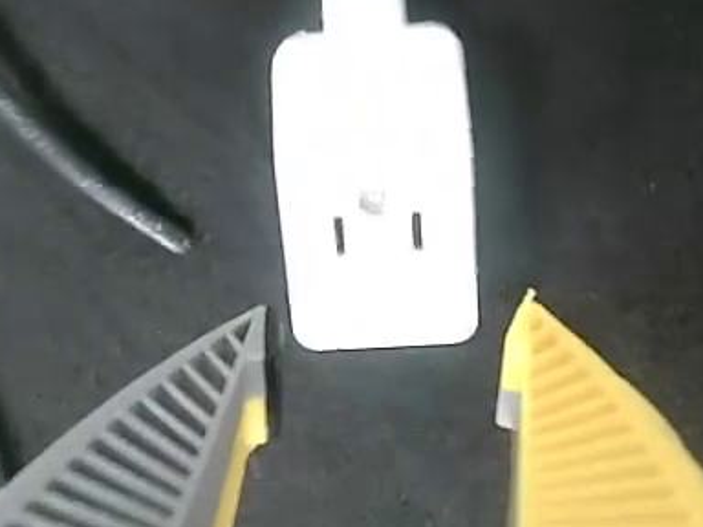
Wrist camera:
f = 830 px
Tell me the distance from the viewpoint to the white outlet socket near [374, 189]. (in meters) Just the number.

0.126

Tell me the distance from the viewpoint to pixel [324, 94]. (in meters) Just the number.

0.125

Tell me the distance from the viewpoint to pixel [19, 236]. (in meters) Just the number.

0.170

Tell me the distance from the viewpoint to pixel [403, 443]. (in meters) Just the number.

0.175

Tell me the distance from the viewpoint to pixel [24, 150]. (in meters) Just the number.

0.163

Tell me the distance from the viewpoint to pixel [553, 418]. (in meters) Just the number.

0.107

